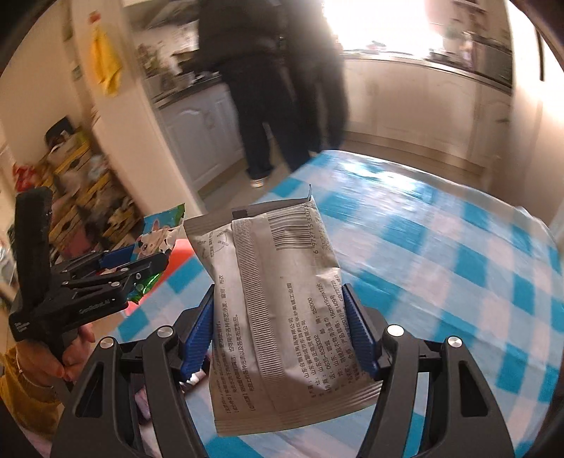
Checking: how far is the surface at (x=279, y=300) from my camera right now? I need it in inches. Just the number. 4.0
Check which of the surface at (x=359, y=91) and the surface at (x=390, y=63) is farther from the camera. surface at (x=359, y=91)
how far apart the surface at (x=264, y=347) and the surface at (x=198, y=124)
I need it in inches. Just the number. 56.6
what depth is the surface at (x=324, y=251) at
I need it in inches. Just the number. 4.6
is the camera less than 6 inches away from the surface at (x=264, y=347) Yes.
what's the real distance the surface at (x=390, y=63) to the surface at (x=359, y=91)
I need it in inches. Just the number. 14.0
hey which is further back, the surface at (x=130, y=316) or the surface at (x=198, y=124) surface at (x=198, y=124)
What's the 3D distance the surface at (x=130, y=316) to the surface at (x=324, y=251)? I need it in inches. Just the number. 11.2
